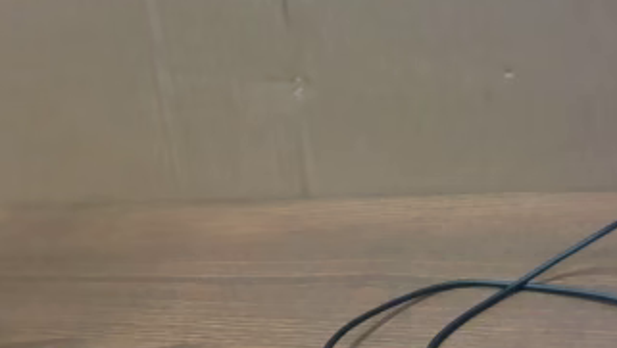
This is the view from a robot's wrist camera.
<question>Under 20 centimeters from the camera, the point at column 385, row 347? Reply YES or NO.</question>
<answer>NO.</answer>
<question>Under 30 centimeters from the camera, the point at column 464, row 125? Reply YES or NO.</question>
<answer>NO.</answer>
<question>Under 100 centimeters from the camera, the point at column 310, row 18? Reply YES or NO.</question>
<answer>YES.</answer>
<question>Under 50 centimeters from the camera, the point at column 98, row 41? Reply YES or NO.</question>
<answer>NO.</answer>
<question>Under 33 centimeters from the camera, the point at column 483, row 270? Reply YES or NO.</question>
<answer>NO.</answer>
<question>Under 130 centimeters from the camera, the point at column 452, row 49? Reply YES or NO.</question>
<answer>YES.</answer>
